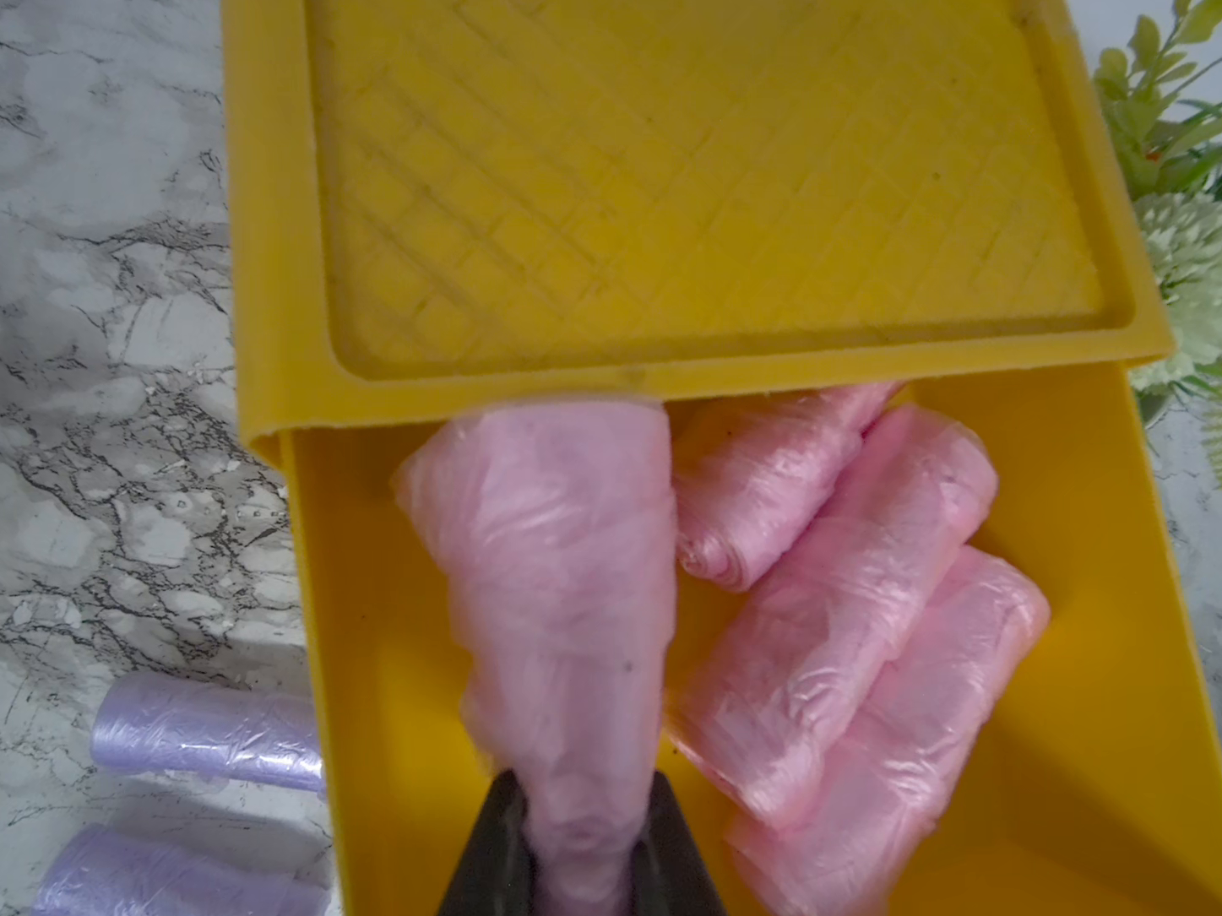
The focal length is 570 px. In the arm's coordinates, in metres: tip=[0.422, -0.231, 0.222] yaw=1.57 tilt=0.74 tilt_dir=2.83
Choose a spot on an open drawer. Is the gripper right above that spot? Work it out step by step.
Open drawer: pixel (1118, 674)
Going straight down, the gripper lands at: (569, 794)
Gap right in the image ~ 0.144 m
Gap up in the image ~ 0.013 m
Image right, in the arm's axes = (cos(yaw), sin(yaw)) = (cos(1.57), sin(1.57)) = (0.001, 1.000)
Image up, in the arm's axes = (-sin(yaw), cos(yaw)) = (-1.000, 0.001)
Move = gap right * image right + gap up * image up = 0.144 * (0.001, 1.000) + 0.013 * (-1.000, 0.001) = (-0.013, 0.144) m
Goal = tip + move = (0.422, -0.231) + (-0.013, 0.144) = (0.409, -0.087) m
Length of the move = sqrt((-0.013)**2 + 0.144**2) = 0.145 m
Lined up (within 0.02 m)? 0.145 >= 0.02, so no
